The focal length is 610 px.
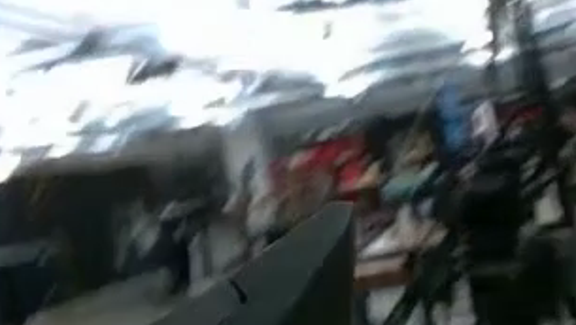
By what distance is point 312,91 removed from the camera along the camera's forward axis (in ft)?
17.51

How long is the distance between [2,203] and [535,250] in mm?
4800

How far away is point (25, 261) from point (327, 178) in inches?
89.12

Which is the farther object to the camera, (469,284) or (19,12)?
(19,12)

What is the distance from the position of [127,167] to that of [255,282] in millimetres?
5372

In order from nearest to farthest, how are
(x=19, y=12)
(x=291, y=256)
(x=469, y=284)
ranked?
1. (x=291, y=256)
2. (x=469, y=284)
3. (x=19, y=12)

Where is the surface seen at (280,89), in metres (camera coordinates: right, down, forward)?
(-0.039, -0.632, 5.394)

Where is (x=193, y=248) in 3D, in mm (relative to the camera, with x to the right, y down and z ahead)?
(-735, 701, 5374)

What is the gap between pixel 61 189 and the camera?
5.09 metres

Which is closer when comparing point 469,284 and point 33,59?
point 469,284

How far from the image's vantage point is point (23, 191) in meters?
4.92

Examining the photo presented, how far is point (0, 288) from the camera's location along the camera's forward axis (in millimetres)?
4401

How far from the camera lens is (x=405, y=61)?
5.16 meters

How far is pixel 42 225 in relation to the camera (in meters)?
4.93

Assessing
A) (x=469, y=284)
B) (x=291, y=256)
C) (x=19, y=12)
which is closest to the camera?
(x=291, y=256)

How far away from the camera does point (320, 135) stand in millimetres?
5340

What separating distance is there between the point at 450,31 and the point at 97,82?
9.616ft

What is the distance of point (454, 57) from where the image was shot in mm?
5087

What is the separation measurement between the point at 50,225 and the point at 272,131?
71.00 inches

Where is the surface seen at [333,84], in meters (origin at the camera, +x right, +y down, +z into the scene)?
(0.408, -0.679, 5.304)

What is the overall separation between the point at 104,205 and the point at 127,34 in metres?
1.35

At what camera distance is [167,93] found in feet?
17.86
